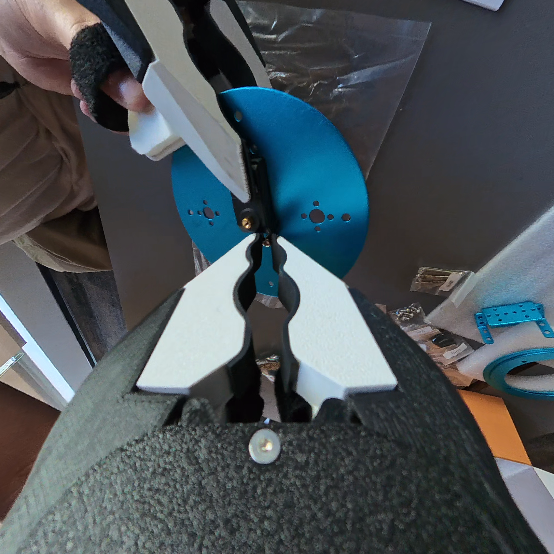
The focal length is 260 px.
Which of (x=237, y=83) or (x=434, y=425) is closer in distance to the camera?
(x=434, y=425)

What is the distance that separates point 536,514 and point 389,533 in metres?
0.646

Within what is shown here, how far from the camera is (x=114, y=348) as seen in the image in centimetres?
7.1

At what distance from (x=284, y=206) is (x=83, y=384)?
10.9cm

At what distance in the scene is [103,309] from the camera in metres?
2.069

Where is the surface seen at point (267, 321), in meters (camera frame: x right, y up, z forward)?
(-0.017, -0.069, 0.416)

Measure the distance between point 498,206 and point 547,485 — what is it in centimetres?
36.0

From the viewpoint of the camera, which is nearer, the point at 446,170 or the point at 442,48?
the point at 442,48

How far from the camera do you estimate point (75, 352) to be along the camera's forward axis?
98.95 inches

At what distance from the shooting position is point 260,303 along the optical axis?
390mm

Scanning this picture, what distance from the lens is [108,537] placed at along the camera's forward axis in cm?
4.1

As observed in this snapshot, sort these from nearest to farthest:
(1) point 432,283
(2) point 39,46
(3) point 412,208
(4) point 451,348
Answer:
(2) point 39,46 < (3) point 412,208 < (1) point 432,283 < (4) point 451,348

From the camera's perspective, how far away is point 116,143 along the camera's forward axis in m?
0.265

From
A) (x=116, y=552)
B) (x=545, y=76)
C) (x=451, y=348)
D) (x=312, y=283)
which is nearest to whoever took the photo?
(x=116, y=552)

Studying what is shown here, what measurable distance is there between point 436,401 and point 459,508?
0.022 meters

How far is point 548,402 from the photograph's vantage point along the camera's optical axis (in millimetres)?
394

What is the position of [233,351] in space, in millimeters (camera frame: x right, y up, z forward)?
(-12, -20, 73)

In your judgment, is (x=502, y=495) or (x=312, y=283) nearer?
(x=502, y=495)

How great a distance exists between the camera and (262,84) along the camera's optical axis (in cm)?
14.3

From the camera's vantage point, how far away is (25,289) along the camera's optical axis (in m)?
1.736

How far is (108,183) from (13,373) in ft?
8.780

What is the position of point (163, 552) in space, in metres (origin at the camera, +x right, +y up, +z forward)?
(-0.017, -0.040, 0.040)

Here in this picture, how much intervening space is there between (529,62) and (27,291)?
8.105 feet
